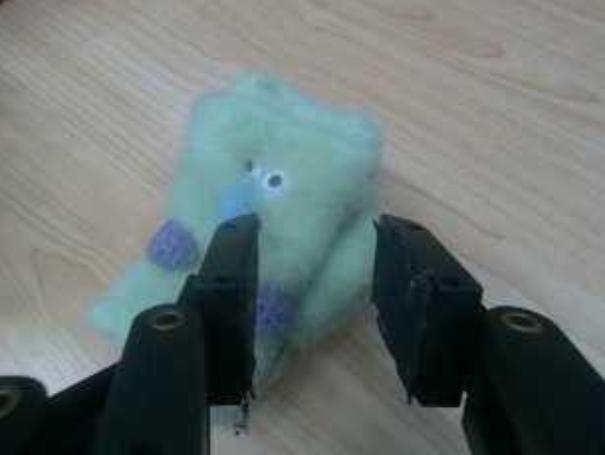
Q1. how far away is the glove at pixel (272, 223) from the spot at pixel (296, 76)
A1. 11.1 cm

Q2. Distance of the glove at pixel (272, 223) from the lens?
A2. 13.8 cm

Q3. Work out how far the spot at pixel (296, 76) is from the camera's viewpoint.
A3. 21.9 cm

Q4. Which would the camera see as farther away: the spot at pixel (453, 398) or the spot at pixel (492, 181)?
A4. the spot at pixel (492, 181)

